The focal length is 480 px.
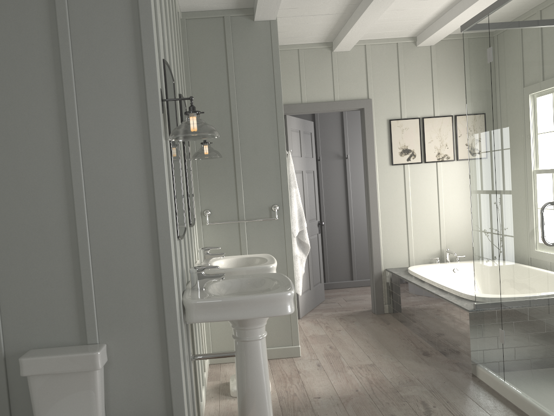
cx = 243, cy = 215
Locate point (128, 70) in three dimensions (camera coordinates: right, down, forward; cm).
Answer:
(-48, -61, 199)

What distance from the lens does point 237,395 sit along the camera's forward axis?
2482mm

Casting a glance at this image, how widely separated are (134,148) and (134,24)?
511mm

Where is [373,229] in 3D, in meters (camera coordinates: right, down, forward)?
(1.33, 0.14, 4.88)

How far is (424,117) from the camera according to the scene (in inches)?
191

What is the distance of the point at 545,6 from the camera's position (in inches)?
92.7

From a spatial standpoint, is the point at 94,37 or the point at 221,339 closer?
the point at 94,37

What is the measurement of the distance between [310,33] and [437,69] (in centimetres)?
141

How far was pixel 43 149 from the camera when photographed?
2.00 metres

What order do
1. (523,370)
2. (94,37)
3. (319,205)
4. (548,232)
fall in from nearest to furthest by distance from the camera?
(94,37), (548,232), (523,370), (319,205)

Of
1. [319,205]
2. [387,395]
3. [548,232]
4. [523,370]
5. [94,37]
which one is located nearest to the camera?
[94,37]

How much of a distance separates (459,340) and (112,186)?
2715mm

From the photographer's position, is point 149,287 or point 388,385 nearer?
point 149,287

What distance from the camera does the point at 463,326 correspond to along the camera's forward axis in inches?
131

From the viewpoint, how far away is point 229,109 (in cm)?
376

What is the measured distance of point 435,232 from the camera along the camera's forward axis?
492cm

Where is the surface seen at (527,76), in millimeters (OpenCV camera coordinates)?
(1501, -732, 2524)

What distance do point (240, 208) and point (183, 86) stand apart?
1038 millimetres

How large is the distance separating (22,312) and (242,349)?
1.05 metres

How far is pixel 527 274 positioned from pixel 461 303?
834 mm

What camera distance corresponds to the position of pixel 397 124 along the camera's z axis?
483 cm

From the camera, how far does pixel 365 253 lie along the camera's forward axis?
20.5ft

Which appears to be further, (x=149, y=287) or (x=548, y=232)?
(x=548, y=232)
